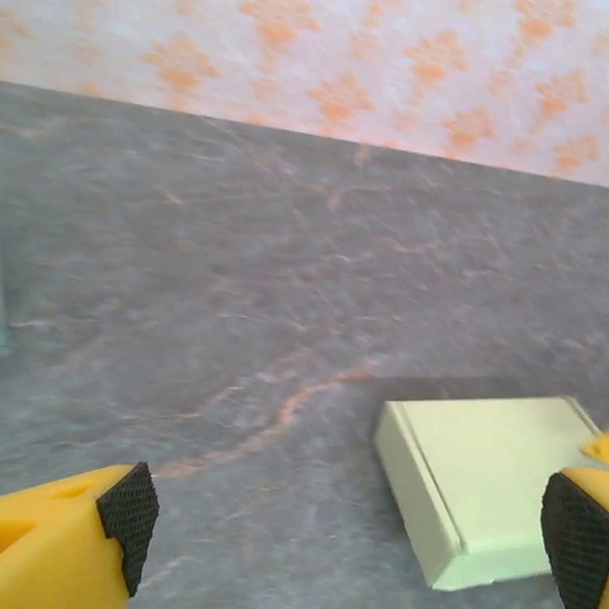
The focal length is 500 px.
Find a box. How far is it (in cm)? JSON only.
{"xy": [470, 463], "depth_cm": 29.3}
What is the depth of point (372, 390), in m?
0.366
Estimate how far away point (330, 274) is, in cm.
40.5
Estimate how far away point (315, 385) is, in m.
0.352
